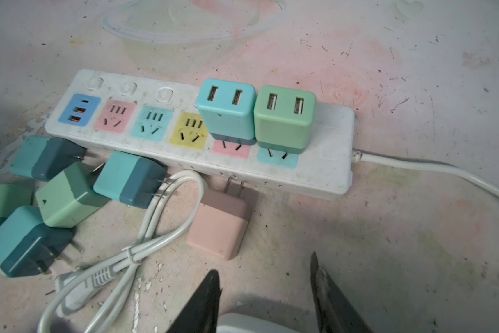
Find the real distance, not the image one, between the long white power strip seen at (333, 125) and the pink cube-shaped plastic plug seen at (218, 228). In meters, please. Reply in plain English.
Just about 0.128 meters.

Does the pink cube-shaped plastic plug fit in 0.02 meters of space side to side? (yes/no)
no

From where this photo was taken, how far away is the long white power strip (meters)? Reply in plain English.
0.175 meters.

